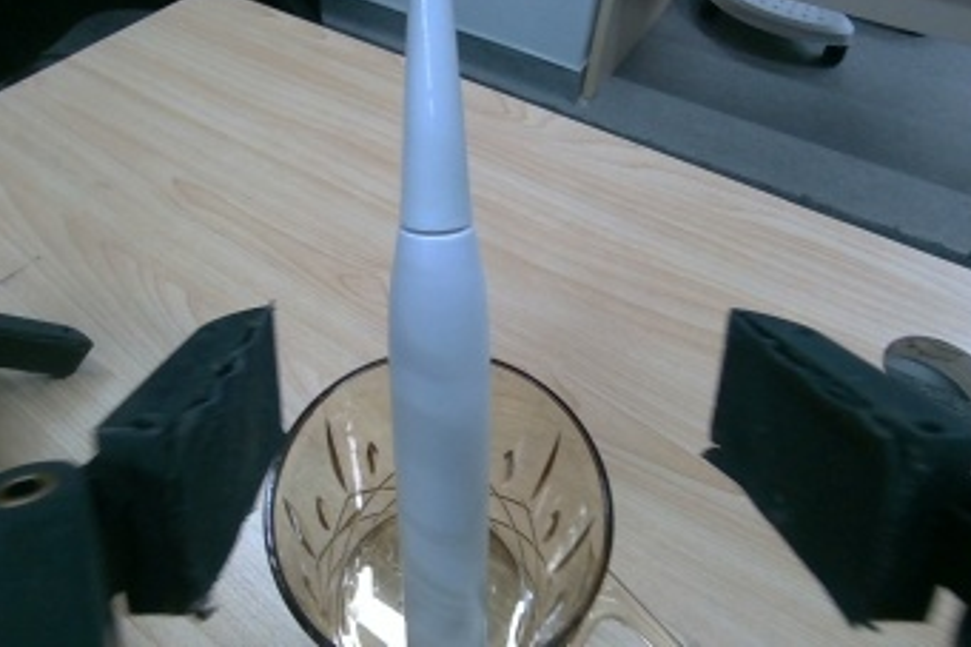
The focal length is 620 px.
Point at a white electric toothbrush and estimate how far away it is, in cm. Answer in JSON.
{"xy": [439, 334], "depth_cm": 13.0}
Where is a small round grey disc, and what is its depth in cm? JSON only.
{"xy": [946, 377], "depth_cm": 27.9}
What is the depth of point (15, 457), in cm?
24.7
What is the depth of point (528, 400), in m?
0.158
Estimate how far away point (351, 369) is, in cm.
27.4
